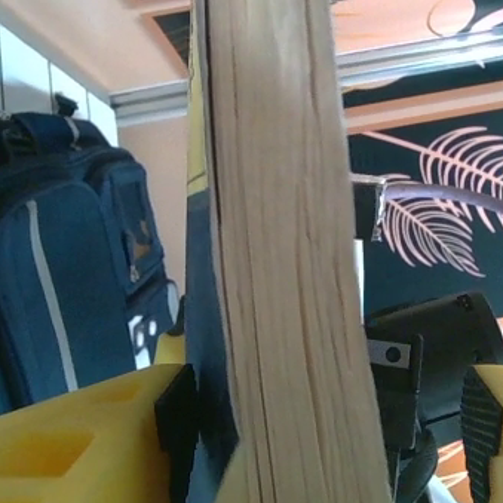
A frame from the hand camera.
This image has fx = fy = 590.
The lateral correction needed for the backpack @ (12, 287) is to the left.
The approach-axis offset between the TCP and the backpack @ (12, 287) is 21 centimetres.
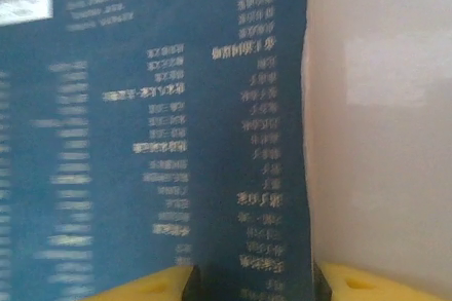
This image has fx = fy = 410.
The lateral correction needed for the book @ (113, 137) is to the left.
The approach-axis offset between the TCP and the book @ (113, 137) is 3 centimetres.
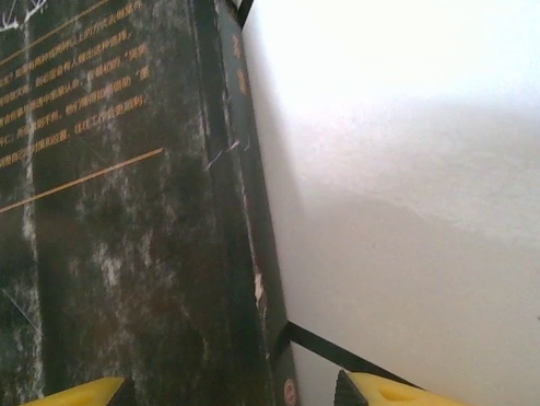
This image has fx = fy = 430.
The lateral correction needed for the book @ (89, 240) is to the left.
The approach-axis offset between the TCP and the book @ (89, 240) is 4 centimetres.
